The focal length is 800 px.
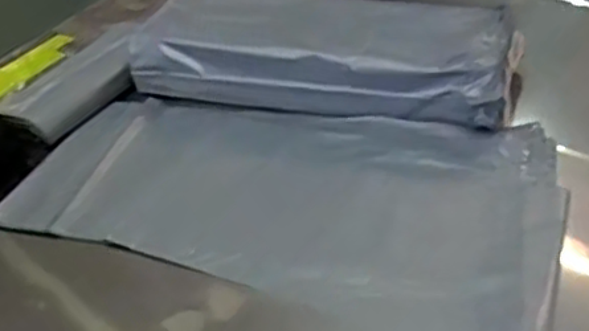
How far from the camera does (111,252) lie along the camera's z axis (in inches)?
41.69

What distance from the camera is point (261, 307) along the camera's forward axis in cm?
97.4

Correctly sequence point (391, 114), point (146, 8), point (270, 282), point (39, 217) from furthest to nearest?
point (146, 8) > point (391, 114) > point (39, 217) > point (270, 282)

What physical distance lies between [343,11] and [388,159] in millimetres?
275

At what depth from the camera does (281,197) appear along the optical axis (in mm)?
1156

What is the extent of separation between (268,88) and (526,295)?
1.817ft

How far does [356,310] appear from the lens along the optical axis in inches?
37.29

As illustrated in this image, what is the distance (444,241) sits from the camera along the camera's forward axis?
107.5cm

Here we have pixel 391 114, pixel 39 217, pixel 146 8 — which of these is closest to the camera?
pixel 39 217

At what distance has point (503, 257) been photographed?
0.99 metres

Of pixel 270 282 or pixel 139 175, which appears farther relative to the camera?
pixel 139 175

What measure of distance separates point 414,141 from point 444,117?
5.8 cm

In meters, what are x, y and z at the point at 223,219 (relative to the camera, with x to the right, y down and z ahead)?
(-0.102, 0.076, 1.136)

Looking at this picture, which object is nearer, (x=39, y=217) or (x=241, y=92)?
(x=39, y=217)

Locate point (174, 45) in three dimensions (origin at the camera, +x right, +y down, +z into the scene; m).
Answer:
(-0.198, -0.197, 1.309)

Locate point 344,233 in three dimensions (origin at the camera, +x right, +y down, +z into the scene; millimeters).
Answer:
(72, 97, 1136)

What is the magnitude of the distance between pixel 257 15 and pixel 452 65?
0.36 m

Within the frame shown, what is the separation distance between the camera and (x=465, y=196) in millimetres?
1070

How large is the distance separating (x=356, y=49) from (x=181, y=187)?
13.08 inches

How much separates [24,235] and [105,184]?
0.13 m

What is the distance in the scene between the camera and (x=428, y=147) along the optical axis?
1192 mm

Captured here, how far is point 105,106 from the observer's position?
4.383ft
